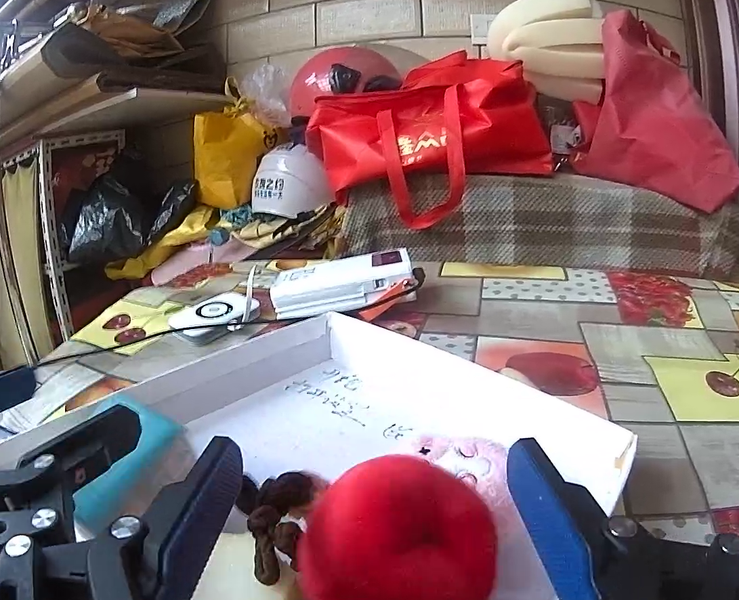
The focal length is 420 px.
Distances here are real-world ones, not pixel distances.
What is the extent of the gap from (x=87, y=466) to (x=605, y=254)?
2.230 feet

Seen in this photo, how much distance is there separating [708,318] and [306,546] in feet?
1.54

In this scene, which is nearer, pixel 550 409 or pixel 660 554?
pixel 660 554

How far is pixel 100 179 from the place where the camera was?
2.864 ft

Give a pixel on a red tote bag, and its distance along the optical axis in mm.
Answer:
(433,137), 605 mm

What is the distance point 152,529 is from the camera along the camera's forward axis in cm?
6.8

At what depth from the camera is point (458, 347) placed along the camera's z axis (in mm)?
358

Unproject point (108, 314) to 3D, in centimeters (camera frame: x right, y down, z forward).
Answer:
(-32.9, 1.3, 45.2)

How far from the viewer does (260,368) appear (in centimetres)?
29.6

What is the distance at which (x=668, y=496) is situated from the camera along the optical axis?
0.17 m

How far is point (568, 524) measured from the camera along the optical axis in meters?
0.07

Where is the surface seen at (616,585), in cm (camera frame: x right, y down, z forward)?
(4.5, 5.1, 5.2)

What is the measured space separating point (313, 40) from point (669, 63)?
32.44 inches

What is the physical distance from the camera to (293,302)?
0.41 metres

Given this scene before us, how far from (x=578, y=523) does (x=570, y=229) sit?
2.028 feet

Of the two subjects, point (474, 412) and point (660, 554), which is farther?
point (474, 412)

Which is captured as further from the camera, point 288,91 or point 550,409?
point 288,91

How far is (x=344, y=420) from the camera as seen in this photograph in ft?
0.86
